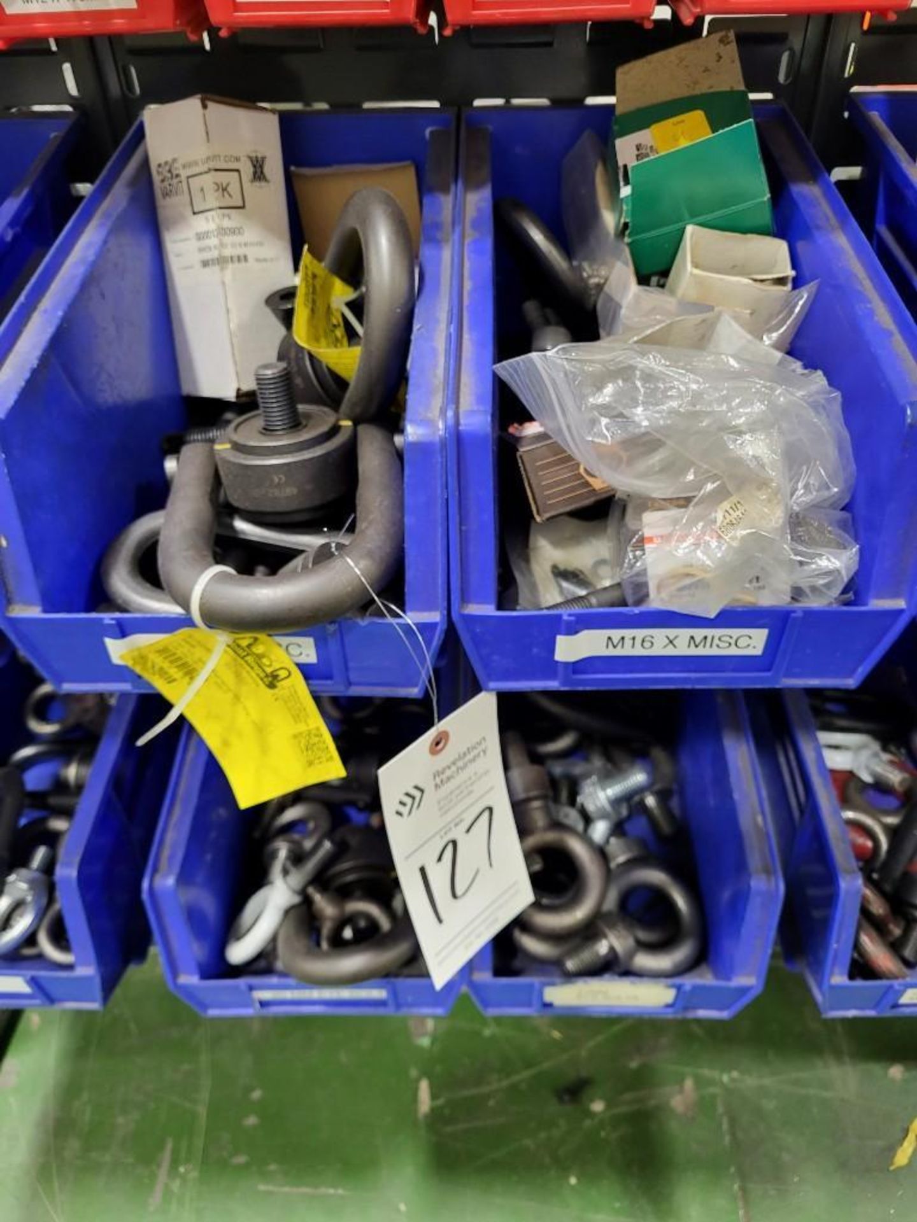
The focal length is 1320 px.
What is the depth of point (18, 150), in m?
0.855
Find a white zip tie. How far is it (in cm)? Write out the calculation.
Position in the image: (207, 665)
Endpoints: (144, 746), (225, 565)
Apparent span = √((225 − 144)² + (746 − 565)²) = 198 px
Actual span ≈ 9.9 cm
Distance = focal length × actual span / apparent span = 1320 × 9.9 / 198 = 66.0 cm
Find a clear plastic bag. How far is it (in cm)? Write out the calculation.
Position in the image: (700, 462)
Endpoints: (528, 354), (854, 567)
Apparent span = √((854 − 528)² + (567 − 354)²) = 389 px
Actual span ≈ 19.2 cm
Distance = focal length × actual span / apparent span = 1320 × 19.2 / 389 = 65.2 cm
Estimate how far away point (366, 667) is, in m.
0.662
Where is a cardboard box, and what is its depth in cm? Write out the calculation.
Position in the image: (219, 237)
Endpoints: (212, 98), (229, 396)
Apparent span = √((229 − 212)² + (396 − 98)²) = 298 px
Actual span ≈ 18.3 cm
Distance = focal length × actual span / apparent span = 1320 × 18.3 / 298 = 81.1 cm
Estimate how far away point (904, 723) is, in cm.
88.7
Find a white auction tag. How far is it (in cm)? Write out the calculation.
Position in the image: (455, 836)
Endpoints: (453, 714), (453, 976)
Apparent span = 976 − 714 = 262 px
Actual span ≈ 14.6 cm
Distance = focal length × actual span / apparent span = 1320 × 14.6 / 262 = 73.6 cm
